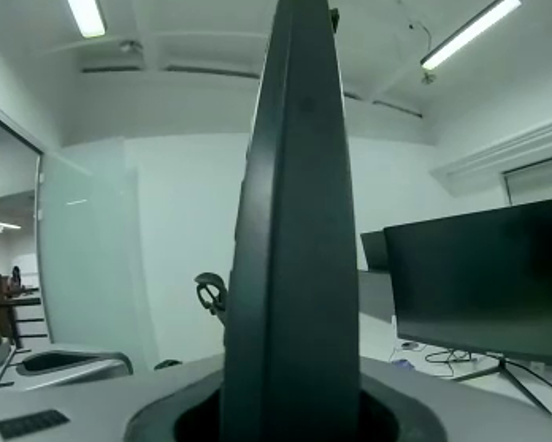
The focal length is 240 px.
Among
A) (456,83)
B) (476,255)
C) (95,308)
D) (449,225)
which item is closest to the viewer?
(476,255)

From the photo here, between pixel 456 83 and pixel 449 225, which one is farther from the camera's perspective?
pixel 456 83

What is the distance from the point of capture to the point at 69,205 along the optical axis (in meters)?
1.927

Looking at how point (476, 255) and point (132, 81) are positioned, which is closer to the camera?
point (476, 255)

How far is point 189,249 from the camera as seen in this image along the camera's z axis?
2267 millimetres

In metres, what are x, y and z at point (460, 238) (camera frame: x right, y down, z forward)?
(0.450, 0.039, 0.489)

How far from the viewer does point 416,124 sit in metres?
3.556

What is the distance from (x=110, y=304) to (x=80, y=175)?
1288 mm

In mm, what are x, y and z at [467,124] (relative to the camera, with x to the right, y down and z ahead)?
(2811, -1479, 2821)

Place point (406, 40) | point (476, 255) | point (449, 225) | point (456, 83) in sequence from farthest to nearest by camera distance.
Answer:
1. point (456, 83)
2. point (406, 40)
3. point (449, 225)
4. point (476, 255)

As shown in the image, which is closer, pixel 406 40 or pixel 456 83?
pixel 406 40

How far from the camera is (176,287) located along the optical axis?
216.5 centimetres

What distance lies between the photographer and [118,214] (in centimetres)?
205.7

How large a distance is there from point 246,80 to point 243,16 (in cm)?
81.6

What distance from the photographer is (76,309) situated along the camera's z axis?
1782 mm

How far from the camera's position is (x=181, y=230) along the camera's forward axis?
2.284m

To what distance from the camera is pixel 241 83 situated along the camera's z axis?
2811mm

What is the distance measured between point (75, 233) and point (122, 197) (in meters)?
0.576

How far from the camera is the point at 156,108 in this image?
2473mm

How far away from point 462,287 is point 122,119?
3.160 metres

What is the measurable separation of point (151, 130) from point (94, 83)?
112.5 centimetres

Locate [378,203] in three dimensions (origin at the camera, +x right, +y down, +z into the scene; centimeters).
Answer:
(132.9, -23.5, 294.9)

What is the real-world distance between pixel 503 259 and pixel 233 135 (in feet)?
8.718
